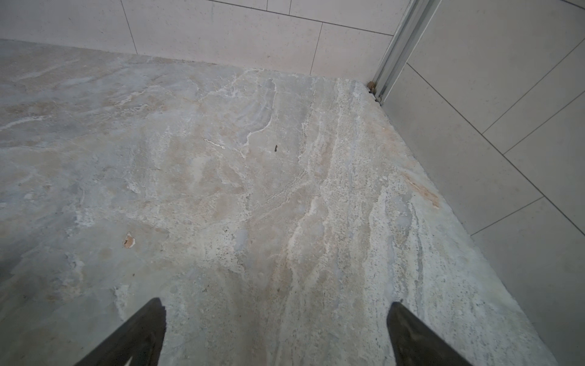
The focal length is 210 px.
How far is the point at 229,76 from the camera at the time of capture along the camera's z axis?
1.081 feet

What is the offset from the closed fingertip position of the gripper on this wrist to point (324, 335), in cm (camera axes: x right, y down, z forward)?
(3.0, 4.6, 5.3)

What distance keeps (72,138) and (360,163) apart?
31.8 centimetres

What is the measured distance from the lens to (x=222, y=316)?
144mm

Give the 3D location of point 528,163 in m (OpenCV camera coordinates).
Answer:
(0.265, -0.030, 0.222)

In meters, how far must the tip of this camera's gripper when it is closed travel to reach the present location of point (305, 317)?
0.07

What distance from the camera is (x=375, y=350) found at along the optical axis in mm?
147

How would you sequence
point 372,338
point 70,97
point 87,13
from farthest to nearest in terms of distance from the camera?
1. point 87,13
2. point 70,97
3. point 372,338

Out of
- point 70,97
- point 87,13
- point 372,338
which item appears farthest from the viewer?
point 87,13

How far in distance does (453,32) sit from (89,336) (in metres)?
0.50

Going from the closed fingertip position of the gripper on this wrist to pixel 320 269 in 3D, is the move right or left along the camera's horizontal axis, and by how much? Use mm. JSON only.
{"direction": "right", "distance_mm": 32}

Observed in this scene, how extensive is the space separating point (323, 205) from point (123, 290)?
0.576ft

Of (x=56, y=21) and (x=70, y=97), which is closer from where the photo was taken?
(x=70, y=97)

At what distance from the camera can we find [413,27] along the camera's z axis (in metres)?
0.34

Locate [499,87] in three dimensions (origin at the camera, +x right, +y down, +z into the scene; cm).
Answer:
(25.8, -11.8, 24.6)

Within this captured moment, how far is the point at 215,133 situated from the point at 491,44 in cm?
35.4

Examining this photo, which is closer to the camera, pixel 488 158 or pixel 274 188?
pixel 274 188

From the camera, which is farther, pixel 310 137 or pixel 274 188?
pixel 310 137

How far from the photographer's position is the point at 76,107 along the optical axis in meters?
0.23

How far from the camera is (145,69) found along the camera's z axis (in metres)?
0.30

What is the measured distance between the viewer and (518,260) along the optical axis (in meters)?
0.23

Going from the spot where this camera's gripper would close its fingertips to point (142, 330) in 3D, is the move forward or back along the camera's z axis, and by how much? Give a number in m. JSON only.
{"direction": "back", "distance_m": 0.018}

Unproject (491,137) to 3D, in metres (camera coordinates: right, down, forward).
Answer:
(0.256, -0.064, 0.254)

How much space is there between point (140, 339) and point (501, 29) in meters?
0.42

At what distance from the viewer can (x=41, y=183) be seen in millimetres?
176

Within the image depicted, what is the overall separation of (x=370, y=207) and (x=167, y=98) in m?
0.28

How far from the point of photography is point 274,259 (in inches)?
6.80
